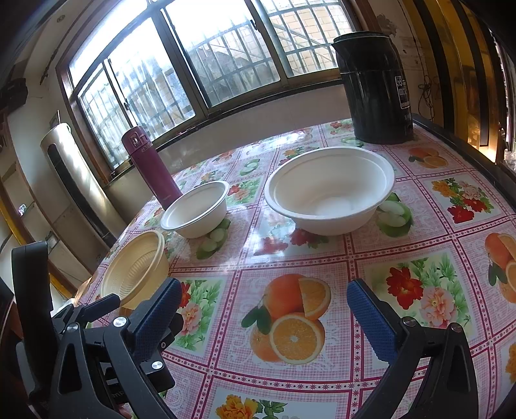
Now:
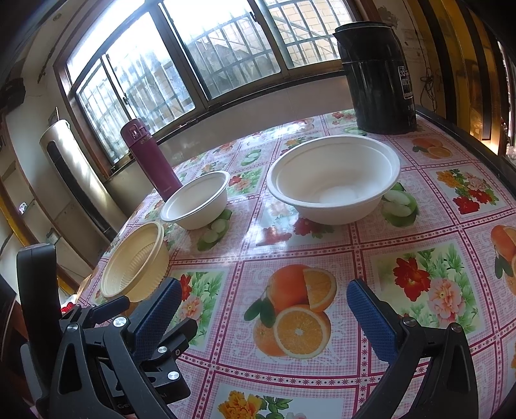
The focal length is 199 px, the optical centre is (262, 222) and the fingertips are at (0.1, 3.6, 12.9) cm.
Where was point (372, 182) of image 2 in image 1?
[367, 193]
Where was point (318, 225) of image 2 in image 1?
[313, 236]
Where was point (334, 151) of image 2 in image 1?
[331, 162]
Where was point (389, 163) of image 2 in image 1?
[383, 174]
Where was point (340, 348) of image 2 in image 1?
[333, 355]
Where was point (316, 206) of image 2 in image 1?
[312, 218]
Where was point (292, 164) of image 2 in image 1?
[290, 176]
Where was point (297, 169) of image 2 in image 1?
[294, 180]
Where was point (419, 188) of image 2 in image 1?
[413, 198]
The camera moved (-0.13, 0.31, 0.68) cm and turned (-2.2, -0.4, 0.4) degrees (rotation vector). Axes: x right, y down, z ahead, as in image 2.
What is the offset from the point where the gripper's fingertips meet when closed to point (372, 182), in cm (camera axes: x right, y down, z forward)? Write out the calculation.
Match in image 1: (367, 193)
Lens distortion: too large to triangulate
Estimated depth ≈ 21.5 cm
Right of the camera ≈ 13.5 cm
Down from the camera ≈ -5.0 cm
Offset = (right, down, depth) − fingertips = (13.5, -5.0, 21.5) − (0.1, 3.6, 12.9) = (13.4, -8.6, 8.6) cm
Would the fingertips close on that exact spot? no
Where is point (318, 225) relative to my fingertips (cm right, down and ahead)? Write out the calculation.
Match in image 1: (313, 236)
Lens distortion: small
With the camera's turn undone = (313, 236) rotated by (2.2, 0.4, -0.4) degrees = (314, 228)
Shift in x = 314 − 318 = -4 px, too small to triangulate
Estimated depth ≈ 21.7 cm
Right of the camera = (x − centre x) × depth / focal length = (318 − 262) × 21.7 / 199 = 6.1 cm
Down from the camera = (y − centre y) × depth / focal length = (225 − 222) × 21.7 / 199 = 0.3 cm
Offset = (right, down, depth) − fingertips = (6.1, 0.3, 21.7) − (0.1, 3.6, 12.9) = (6.0, -3.3, 8.8) cm
Would the fingertips close on that exact spot? no
